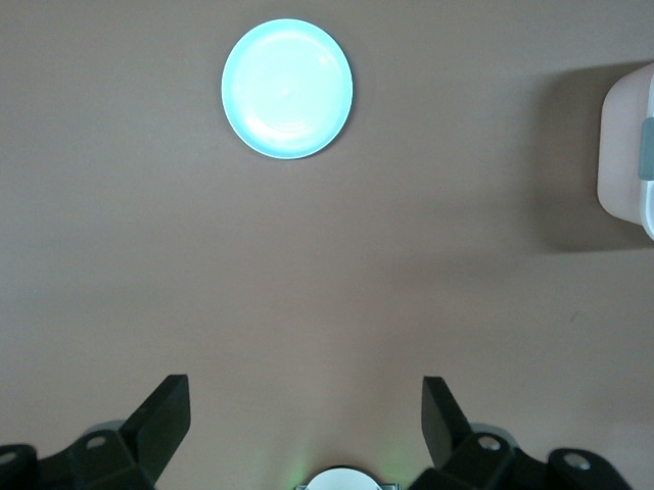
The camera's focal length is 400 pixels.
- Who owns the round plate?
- Can't tell from the photo
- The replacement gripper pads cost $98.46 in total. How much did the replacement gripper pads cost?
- The replacement gripper pads cost $98.46.
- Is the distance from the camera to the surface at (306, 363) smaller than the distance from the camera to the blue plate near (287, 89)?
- No.
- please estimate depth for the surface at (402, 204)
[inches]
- Approximately 23.2 inches.
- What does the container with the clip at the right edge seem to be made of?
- It seems to be made of plastic.
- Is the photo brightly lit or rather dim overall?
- Rather dim, with soft shadows
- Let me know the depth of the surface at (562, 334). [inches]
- Depth: 24.3 inches.
